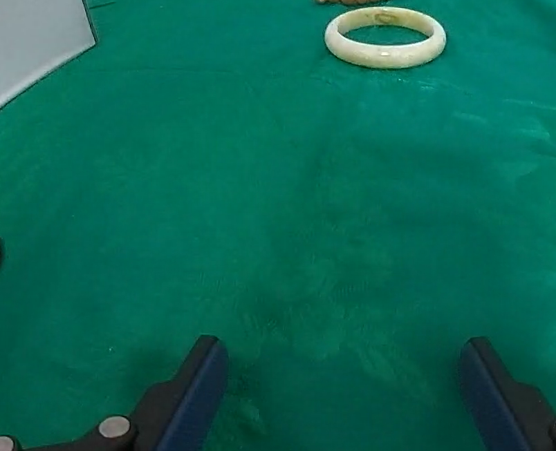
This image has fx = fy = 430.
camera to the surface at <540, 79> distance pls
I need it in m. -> About 0.201 m.
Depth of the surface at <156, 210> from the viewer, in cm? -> Looks like 17.8 cm.
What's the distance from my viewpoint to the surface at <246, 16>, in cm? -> Approximately 31.4 cm.
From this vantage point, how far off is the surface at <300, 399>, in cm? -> I'd say 11.4 cm.
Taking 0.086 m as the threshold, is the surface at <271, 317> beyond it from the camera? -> Yes
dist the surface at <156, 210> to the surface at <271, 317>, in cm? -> The distance is about 7.6 cm.
